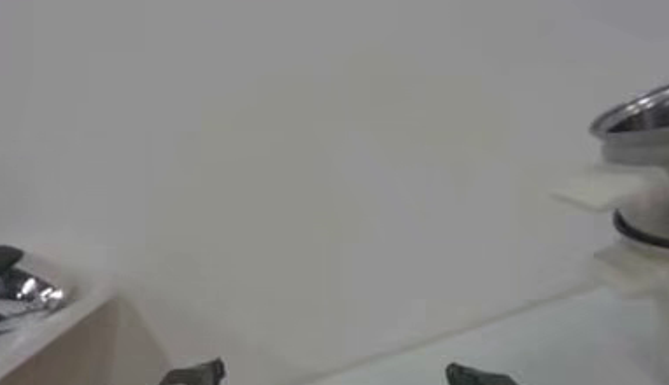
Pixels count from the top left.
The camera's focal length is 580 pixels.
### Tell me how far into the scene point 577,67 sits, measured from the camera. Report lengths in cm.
Estimated at 67.4 centimeters.

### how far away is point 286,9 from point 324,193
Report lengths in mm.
Just about 218 millimeters.

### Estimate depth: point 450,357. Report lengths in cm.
I'd say 64.7 centimeters.

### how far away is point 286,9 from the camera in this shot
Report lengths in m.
Close to 0.678 meters.

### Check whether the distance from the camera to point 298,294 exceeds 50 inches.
No

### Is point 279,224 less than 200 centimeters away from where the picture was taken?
Yes

